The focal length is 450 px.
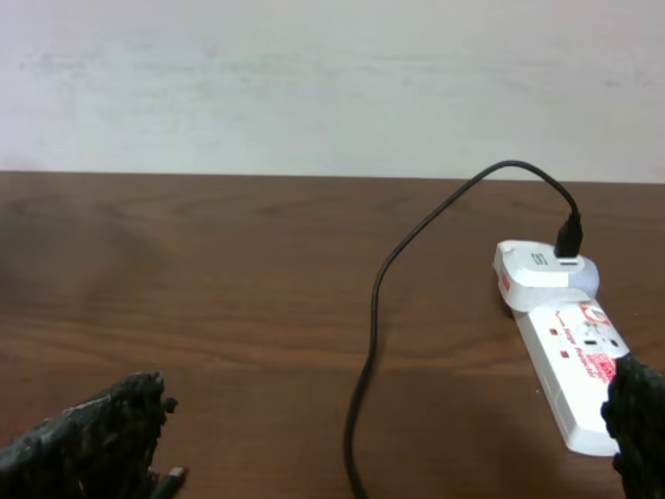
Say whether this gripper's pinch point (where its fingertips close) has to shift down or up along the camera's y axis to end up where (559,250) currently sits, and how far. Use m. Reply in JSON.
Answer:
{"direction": "up", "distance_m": 0.034}

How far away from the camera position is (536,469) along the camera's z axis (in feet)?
0.81

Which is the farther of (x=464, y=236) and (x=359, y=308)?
(x=464, y=236)

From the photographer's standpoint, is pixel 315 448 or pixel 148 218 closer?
pixel 315 448

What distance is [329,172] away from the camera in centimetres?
60.9

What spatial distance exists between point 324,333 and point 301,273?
0.09 m

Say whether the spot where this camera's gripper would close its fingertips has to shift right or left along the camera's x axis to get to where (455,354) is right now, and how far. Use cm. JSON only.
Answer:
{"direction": "right", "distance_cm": 8.3}

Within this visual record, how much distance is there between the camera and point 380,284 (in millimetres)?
403

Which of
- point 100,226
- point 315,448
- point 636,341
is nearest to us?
point 315,448

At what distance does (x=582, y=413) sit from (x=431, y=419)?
0.09 m

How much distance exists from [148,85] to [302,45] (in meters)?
0.20

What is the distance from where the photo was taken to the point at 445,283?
1.314 feet

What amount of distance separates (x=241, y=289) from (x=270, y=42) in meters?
0.30

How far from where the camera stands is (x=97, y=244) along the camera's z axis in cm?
48.1

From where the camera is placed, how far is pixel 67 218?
1.755ft

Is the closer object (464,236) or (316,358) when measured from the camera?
(316,358)

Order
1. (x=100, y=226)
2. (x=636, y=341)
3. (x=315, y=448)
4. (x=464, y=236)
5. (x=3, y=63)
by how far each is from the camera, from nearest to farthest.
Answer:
(x=315, y=448)
(x=636, y=341)
(x=464, y=236)
(x=100, y=226)
(x=3, y=63)

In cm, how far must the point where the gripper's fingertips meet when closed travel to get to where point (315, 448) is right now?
19.4

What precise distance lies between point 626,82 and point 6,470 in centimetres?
64.0

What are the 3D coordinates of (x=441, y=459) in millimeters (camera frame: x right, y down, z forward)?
(64, 122, 257)

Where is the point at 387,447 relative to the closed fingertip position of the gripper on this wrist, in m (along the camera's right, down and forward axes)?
(0.025, 0.083, 0.171)

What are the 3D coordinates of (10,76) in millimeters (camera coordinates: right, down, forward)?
(-398, -215, 590)

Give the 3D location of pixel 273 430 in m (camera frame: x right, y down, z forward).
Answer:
(-0.036, 0.111, 0.281)

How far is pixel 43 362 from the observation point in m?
0.34

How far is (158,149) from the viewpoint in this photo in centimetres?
61.8

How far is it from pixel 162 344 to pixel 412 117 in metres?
0.39

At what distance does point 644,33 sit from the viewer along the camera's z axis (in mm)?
480
